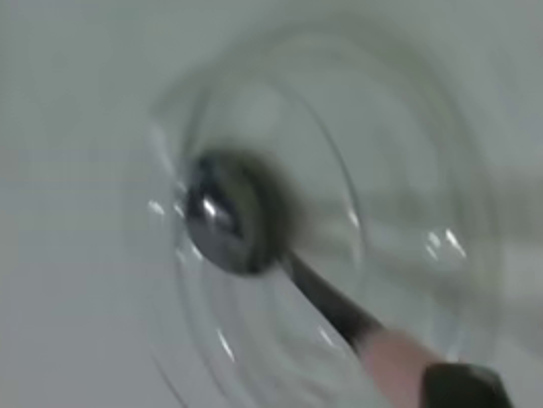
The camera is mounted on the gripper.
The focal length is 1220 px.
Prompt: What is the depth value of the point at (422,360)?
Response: I'd estimate 18.2 cm.

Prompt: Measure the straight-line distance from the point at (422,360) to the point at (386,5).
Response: Close to 7.3 cm.

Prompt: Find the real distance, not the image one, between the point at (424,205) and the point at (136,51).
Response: 9.9 cm

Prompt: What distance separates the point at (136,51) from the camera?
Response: It's about 29.2 cm away.

